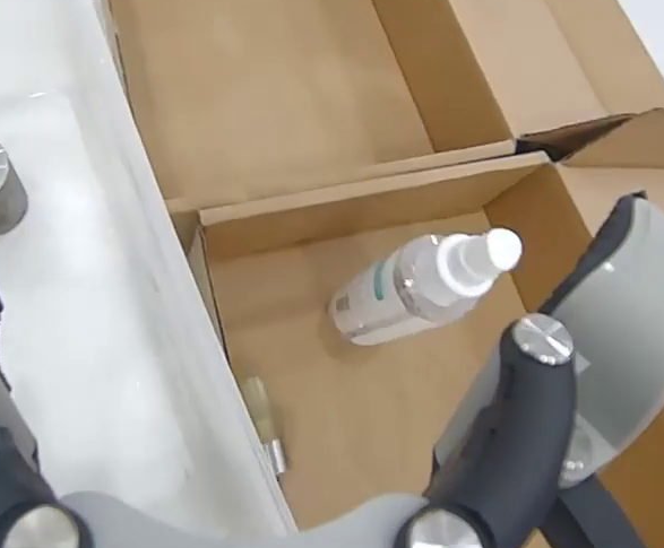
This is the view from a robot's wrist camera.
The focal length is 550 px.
pixel 354,408 z-depth	12.6 inches
pixel 304,388 depth (from camera)	12.4 inches
pixel 615,17 z distance from camera	19.0 inches
estimated 3D distance, pixel 345,15 to pixel 617,337	14.2 inches
depth of pixel 345,15	15.3 inches
depth margin pixel 462,14 over pixel 35,23	3.4 inches
camera depth of pixel 617,337	3.6 inches
